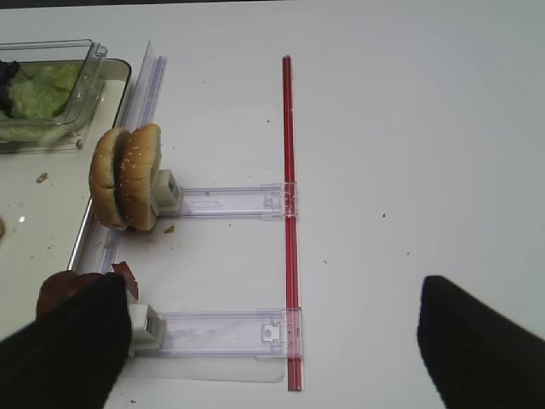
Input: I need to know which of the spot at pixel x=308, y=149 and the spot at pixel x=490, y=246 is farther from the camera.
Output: The spot at pixel x=308, y=149.
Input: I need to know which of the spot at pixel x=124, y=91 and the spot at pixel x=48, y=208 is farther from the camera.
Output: The spot at pixel x=124, y=91.
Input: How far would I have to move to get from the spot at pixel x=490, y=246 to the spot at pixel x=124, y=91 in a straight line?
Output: 41.2 cm.
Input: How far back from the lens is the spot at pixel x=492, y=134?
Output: 45.0 cm.
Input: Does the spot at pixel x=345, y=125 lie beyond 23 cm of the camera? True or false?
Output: True.
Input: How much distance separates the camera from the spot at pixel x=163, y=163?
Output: 44.0 cm.
